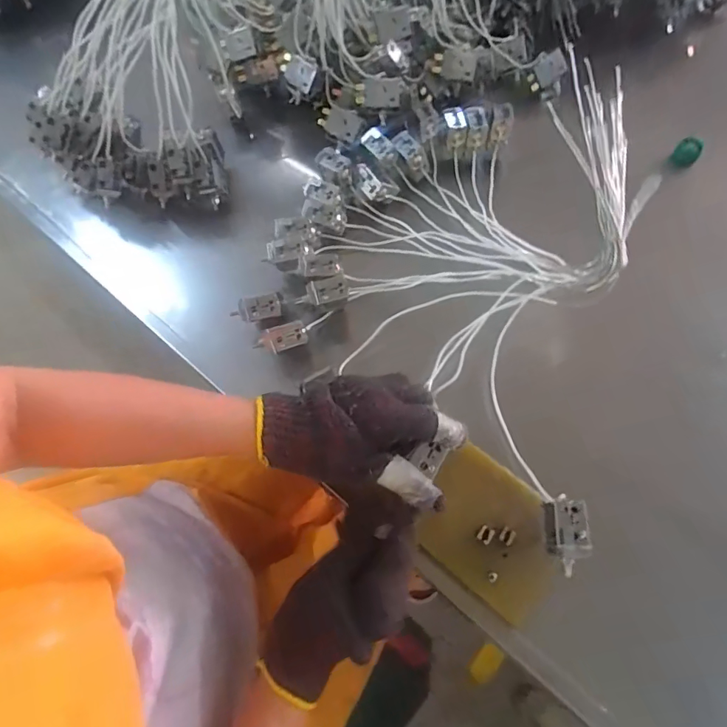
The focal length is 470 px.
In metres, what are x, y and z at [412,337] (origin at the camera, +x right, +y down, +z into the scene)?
(0.055, -0.028, 0.517)

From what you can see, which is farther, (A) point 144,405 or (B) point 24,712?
(A) point 144,405

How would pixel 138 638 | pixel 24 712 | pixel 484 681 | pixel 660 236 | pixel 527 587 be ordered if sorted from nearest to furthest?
1. pixel 24 712
2. pixel 138 638
3. pixel 527 587
4. pixel 660 236
5. pixel 484 681

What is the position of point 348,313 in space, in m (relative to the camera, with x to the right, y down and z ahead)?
(-0.017, -0.055, 0.517)

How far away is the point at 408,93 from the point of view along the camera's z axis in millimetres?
616

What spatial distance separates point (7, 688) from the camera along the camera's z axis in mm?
201

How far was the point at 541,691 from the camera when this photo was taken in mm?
989

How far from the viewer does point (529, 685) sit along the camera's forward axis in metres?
1.014

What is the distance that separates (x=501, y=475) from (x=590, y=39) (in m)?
0.795

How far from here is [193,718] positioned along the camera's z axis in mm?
316

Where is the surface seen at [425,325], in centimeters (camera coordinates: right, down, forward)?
(6.8, -4.1, 51.1)

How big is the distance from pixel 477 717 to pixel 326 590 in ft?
3.112

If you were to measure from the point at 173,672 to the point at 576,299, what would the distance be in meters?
0.434

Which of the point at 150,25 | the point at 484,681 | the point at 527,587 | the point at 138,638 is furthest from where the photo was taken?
the point at 484,681

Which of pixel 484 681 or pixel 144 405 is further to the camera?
pixel 484 681

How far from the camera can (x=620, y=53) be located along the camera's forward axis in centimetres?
79.7

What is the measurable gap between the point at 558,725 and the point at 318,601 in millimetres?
809

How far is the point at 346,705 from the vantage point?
1.461 ft

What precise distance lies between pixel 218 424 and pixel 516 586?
0.264m

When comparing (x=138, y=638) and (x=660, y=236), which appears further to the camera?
(x=660, y=236)

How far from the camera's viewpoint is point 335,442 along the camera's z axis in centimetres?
33.4

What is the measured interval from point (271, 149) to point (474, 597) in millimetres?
600

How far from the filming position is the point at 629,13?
0.767 meters
